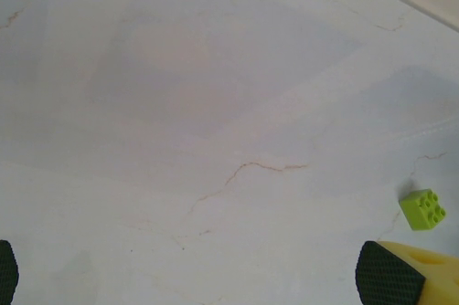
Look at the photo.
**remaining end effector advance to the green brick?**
~21.7 centimetres.

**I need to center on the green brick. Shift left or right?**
Right.

